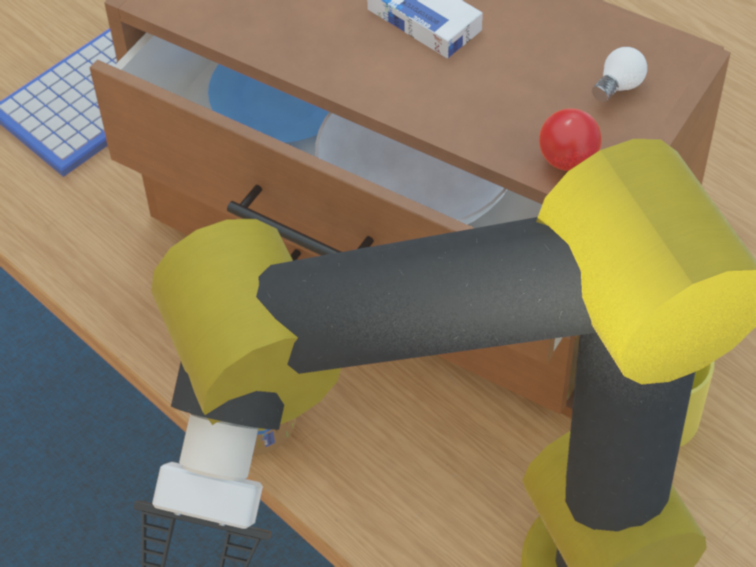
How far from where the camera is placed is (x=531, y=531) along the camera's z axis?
1.411 m

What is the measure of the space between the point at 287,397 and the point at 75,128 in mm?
668

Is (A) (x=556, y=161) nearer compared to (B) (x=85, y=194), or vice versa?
(A) (x=556, y=161)

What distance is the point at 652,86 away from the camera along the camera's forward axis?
1359 mm

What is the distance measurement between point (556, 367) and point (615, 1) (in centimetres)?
58.8

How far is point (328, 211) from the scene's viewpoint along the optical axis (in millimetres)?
1373

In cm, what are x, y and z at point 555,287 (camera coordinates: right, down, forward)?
(11.5, 0.2, 102.9)

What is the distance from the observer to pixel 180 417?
60.49 inches

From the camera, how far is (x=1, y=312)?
245.0 centimetres

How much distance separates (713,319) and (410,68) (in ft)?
1.522

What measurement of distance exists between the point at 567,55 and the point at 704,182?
1.210ft

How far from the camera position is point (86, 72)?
1784 mm

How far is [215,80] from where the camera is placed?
5.090ft

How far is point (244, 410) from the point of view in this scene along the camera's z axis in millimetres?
1152

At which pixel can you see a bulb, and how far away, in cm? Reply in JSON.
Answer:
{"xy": [620, 73], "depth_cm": 133.1}

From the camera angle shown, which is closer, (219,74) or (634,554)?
(634,554)

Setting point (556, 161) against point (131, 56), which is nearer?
point (556, 161)

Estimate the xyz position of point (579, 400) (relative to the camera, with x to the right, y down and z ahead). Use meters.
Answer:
(0.146, 0.085, 1.157)
